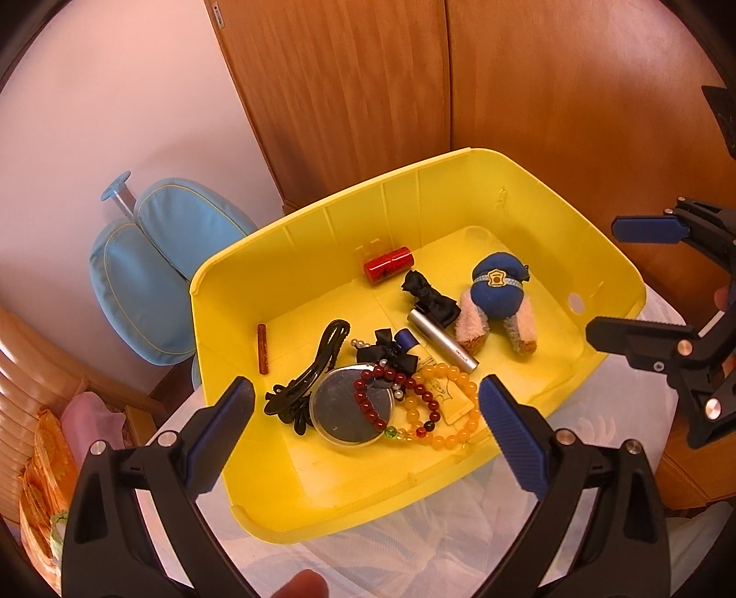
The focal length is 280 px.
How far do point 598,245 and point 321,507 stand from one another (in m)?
0.338

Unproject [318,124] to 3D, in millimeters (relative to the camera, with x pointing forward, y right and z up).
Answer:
(582, -114, 431)

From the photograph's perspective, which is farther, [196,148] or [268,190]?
[268,190]

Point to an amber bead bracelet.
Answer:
[462, 378]

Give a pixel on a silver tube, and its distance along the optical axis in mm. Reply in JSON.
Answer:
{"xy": [444, 341], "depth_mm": 254}

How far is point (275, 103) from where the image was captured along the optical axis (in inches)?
24.30

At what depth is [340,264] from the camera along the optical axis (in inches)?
11.98

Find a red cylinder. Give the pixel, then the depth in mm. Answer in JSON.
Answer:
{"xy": [389, 266], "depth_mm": 306}

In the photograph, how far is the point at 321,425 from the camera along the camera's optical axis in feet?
0.743

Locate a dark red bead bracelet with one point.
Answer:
(360, 396)

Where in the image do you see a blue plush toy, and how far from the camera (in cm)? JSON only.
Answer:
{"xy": [499, 295], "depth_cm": 23.8}

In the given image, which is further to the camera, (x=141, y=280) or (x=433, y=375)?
(x=141, y=280)

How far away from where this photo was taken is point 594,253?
19.0 cm

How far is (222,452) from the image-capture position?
0.257ft

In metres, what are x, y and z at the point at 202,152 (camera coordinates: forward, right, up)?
(0.715, -0.534, 0.490)

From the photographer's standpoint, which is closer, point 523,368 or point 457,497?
point 457,497

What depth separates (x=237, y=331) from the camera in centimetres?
27.3

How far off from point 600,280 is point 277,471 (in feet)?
1.082

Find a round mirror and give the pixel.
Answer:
(341, 414)

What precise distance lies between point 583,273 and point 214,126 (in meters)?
1.011

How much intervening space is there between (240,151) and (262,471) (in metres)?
0.996

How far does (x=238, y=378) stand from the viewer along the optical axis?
10.1 cm

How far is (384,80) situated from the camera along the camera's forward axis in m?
0.373
